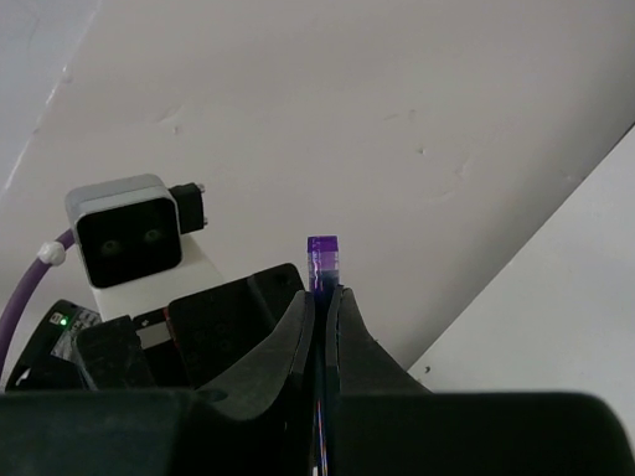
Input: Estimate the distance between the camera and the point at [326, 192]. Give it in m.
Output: 0.62 meters
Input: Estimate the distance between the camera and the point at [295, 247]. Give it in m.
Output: 0.65 meters
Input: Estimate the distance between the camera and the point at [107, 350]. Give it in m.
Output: 0.19 meters
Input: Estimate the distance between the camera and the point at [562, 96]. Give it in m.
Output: 0.59 meters
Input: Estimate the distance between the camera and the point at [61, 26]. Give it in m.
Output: 0.52 meters
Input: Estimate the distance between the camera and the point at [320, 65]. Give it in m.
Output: 0.56 meters
